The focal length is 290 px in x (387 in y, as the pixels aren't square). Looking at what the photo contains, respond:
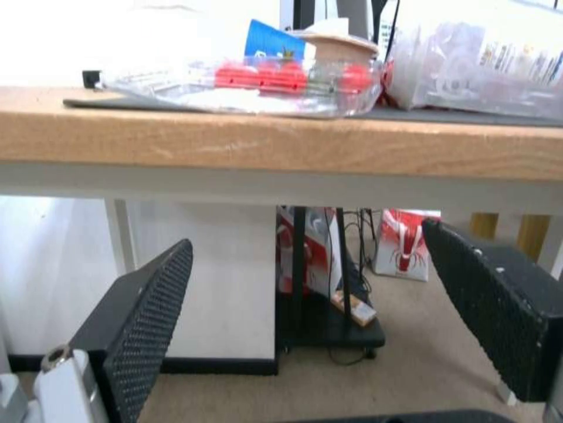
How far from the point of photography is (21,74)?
758mm

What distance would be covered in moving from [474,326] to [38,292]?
3.930ft

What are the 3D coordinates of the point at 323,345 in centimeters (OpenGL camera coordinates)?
(14.9, -35.9, -105.9)

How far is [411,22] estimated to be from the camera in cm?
22.1

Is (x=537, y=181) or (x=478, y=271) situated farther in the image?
(x=537, y=181)

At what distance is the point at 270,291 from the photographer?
0.935m

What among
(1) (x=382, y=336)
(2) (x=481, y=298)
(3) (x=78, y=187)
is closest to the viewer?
(2) (x=481, y=298)

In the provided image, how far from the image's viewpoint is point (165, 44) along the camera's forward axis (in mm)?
397

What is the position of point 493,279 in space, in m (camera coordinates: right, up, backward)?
(0.060, -0.013, -0.081)

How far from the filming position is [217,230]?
87.3 centimetres

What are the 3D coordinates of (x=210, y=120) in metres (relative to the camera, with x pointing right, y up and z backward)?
(-0.041, 0.041, -0.161)

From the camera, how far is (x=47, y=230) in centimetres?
86.0

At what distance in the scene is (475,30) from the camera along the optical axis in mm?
213

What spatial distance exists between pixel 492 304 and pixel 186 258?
0.334 ft

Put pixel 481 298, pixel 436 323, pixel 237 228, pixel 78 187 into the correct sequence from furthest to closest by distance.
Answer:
1. pixel 436 323
2. pixel 237 228
3. pixel 78 187
4. pixel 481 298

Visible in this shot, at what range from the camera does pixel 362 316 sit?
3.729 ft

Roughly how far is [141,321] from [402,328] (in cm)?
133.9

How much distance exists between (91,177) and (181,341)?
88.4cm

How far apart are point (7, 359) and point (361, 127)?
1.305 meters

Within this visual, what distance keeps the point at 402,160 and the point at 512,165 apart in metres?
0.065

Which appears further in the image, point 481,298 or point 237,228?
point 237,228

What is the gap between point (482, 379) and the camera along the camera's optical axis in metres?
1.034
